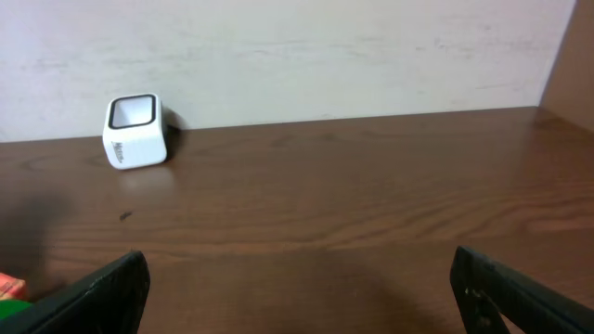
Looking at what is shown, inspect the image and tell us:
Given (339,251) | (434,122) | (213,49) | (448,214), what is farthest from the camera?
(434,122)

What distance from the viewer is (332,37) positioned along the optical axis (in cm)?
52.9

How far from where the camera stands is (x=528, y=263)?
285mm

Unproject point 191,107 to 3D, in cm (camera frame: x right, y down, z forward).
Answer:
(-19.9, -11.4, 58.3)

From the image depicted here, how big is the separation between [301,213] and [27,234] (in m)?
0.333

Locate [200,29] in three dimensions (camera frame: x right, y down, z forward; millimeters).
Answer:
(-161, -234, 513)

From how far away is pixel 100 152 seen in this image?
0.539 metres

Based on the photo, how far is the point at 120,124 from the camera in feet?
1.571

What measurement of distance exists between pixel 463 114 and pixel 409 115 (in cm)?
10.6

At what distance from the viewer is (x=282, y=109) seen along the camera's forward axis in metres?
0.593

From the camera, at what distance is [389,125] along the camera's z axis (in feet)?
1.880

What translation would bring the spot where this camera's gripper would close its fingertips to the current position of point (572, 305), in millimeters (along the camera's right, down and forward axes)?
(56, -7, -35)

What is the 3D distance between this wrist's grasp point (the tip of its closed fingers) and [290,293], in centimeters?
19.5

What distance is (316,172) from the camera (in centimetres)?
44.6

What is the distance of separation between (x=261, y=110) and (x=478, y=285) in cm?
54.3

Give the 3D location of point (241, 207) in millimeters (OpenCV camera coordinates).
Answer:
(-67, 53, 384)

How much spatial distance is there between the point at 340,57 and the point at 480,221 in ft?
1.172

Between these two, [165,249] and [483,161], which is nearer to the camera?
[165,249]

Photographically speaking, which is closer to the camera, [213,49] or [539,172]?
[539,172]

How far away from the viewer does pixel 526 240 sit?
310 millimetres

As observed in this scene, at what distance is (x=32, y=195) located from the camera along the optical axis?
43.3 cm

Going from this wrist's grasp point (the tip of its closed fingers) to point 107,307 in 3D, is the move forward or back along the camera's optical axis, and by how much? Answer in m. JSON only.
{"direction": "back", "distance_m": 0.019}

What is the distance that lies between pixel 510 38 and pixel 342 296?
570 millimetres

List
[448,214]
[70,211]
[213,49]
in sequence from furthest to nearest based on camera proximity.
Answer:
1. [213,49]
2. [70,211]
3. [448,214]

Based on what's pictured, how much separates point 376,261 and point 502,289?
0.238 meters

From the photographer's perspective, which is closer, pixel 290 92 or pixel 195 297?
pixel 195 297

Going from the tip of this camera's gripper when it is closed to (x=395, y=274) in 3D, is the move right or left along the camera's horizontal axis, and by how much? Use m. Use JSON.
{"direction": "right", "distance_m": 0.096}
